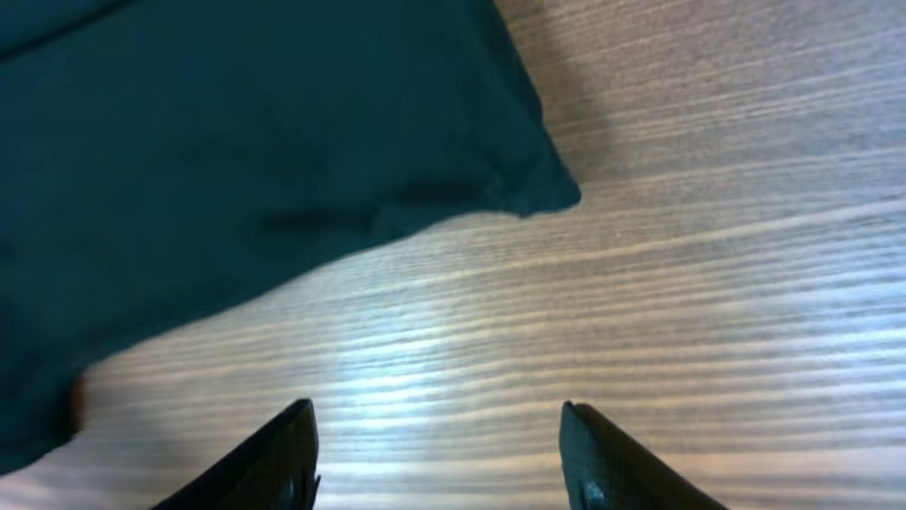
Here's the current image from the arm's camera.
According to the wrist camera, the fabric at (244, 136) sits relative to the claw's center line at 3.2 centimetres up.
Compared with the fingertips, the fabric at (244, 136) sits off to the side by 9.8 centimetres to the left.
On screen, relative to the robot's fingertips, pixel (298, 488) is lower.
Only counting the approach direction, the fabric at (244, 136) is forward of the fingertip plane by 14.7 centimetres.
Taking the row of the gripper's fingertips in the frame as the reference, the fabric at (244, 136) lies above it.
